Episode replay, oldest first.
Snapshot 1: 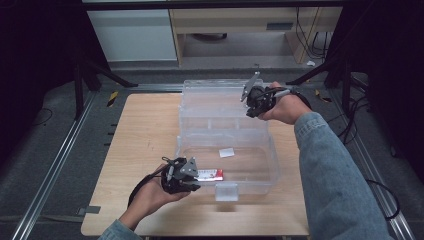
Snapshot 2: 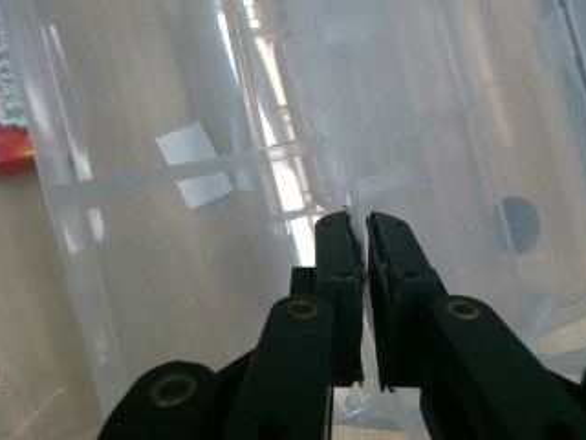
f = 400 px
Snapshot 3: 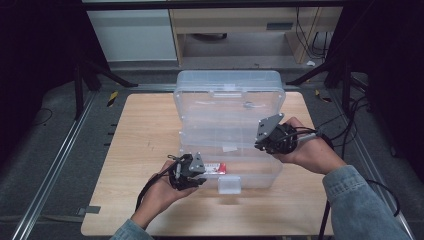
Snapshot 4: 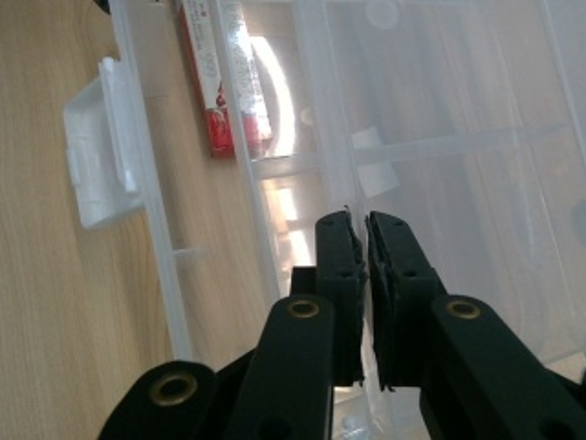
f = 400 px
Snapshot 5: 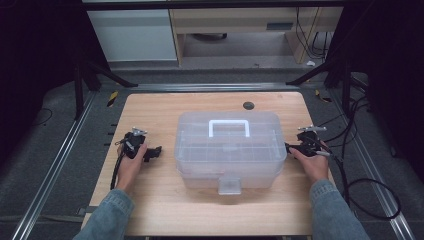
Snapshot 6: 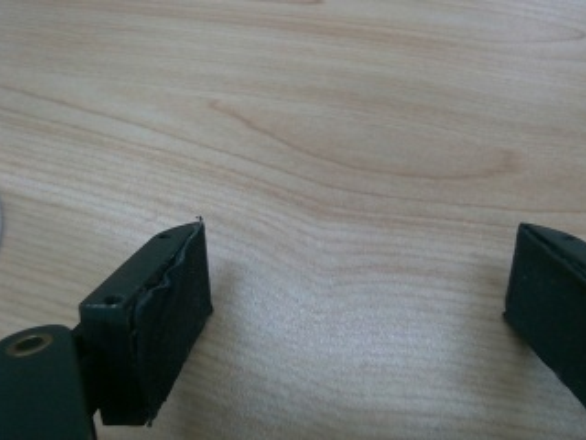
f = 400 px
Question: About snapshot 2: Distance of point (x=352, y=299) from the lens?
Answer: Estimated at 3.2 inches.

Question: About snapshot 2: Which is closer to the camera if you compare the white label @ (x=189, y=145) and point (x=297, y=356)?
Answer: point (x=297, y=356)

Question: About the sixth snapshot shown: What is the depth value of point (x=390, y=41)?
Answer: Around 5.6 inches.

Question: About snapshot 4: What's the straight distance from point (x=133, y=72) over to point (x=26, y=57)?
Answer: Close to 5.2 inches.

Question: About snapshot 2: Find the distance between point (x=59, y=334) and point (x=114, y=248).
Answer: Roughly 2.3 inches in a straight line.

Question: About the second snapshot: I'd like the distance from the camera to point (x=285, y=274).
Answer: Depth: 11.1 inches.

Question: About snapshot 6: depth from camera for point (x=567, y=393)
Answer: That's 3.5 inches.

